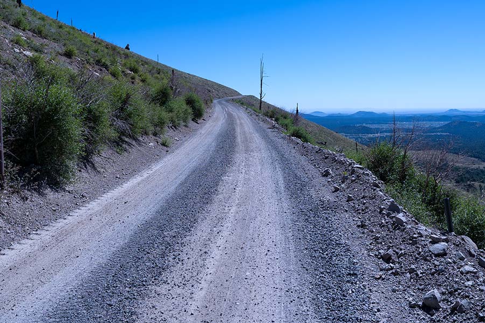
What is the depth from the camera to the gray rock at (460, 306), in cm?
367.8
